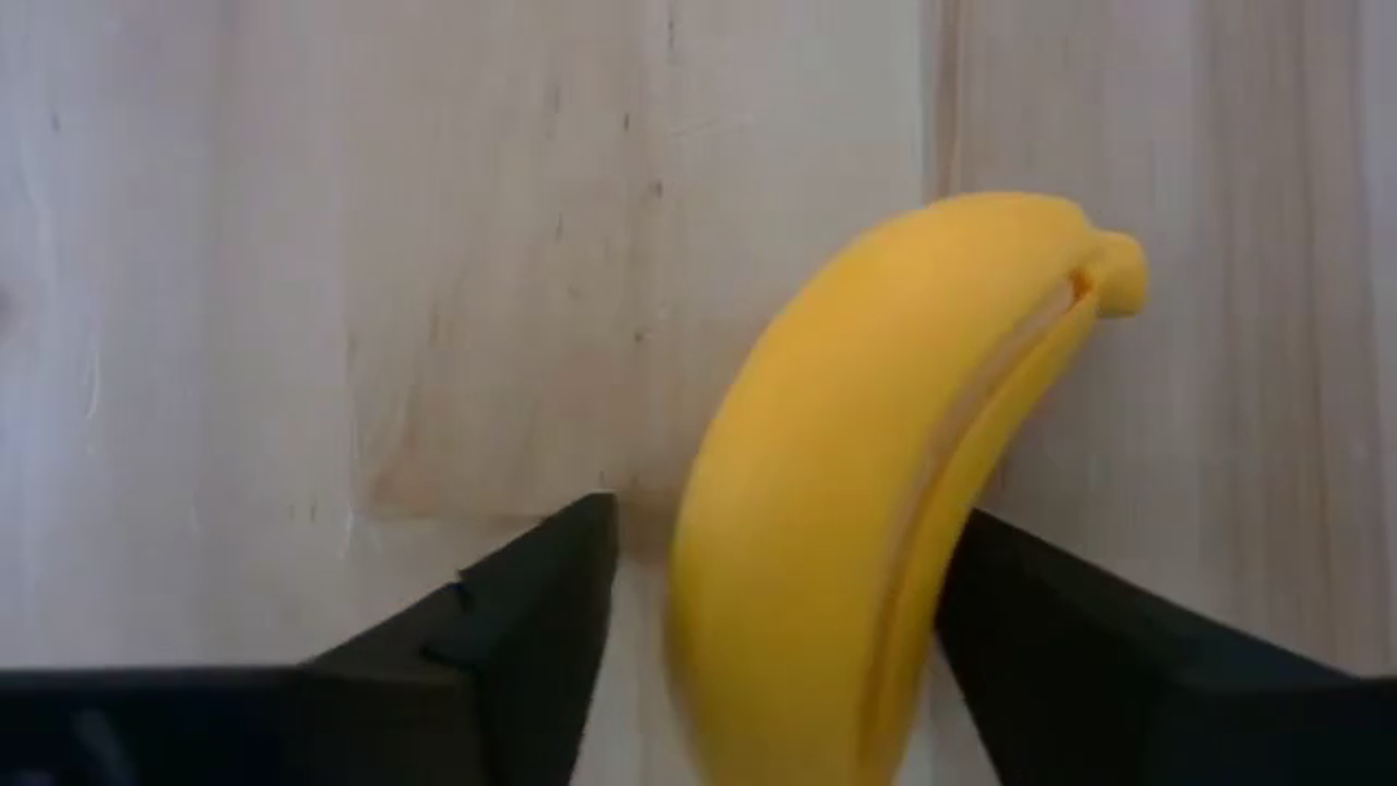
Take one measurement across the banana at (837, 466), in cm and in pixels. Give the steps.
Physical size ≈ 3.3 cm
Endpoints: (720, 405), (962, 531)
Apparent size = √((962 - 720)² + (531 - 405)²) = 273 px
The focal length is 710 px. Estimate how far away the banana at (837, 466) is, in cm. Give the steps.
Distance = focal length × physical size / apparent size = 710 × 3.3 / 273 = 8.6 cm
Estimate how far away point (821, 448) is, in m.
0.078
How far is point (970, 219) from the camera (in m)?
0.085
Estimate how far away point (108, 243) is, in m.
0.096
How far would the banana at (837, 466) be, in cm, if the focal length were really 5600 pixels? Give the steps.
Distance = focal length × physical size / apparent size = 5600 × 3.3 / 273 = 67.7 cm
